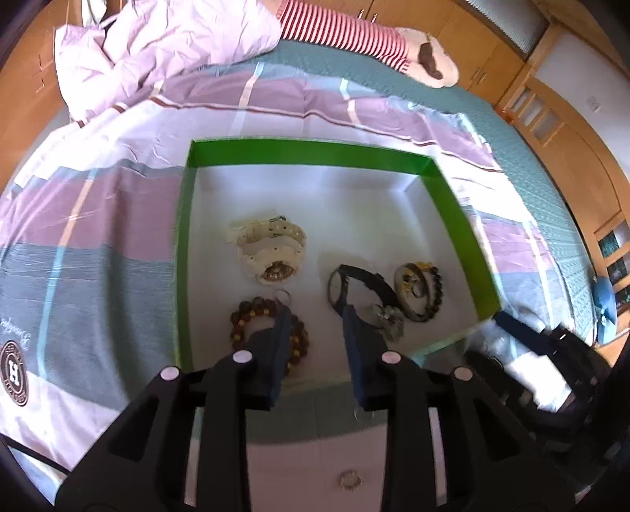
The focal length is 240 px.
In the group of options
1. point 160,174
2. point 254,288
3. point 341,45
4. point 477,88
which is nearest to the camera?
point 254,288

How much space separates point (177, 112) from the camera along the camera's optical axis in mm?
300

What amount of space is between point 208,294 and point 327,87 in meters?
0.468

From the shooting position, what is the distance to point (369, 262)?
25.6 cm

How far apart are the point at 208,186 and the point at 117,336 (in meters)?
0.178

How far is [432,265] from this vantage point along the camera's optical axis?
26.9 cm

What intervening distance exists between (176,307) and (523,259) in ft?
1.798

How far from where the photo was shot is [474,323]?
0.218 m

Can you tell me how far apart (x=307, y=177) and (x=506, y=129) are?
1357mm

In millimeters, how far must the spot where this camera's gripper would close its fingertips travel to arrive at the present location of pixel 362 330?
37

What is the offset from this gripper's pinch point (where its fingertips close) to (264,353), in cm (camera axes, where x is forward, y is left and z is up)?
(-4.7, 1.9, -0.3)

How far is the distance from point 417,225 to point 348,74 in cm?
50.6

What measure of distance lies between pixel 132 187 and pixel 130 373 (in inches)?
8.00

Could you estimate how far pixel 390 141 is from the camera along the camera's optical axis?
0.387m

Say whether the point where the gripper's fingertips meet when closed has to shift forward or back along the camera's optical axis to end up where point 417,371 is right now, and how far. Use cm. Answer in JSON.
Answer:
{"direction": "back", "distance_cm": 6.0}

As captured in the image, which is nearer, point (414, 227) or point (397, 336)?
point (397, 336)

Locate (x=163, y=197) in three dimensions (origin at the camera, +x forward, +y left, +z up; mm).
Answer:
(229, 169, 60)

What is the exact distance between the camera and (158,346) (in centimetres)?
16.4

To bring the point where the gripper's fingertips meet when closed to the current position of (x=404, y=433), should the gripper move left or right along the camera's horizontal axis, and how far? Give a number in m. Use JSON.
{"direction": "right", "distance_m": 0.023}

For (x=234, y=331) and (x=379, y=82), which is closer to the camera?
(x=234, y=331)

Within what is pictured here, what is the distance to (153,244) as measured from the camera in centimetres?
20.3

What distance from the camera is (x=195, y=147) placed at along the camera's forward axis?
0.189 metres

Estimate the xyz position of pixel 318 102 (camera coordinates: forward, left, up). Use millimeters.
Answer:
(393, -6, 277)

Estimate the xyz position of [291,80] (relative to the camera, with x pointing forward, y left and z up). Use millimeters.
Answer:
(409, 49, 350)

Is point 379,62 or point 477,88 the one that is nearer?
point 379,62

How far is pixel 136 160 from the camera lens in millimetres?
233

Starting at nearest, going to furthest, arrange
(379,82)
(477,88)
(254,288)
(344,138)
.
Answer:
(254,288)
(344,138)
(379,82)
(477,88)
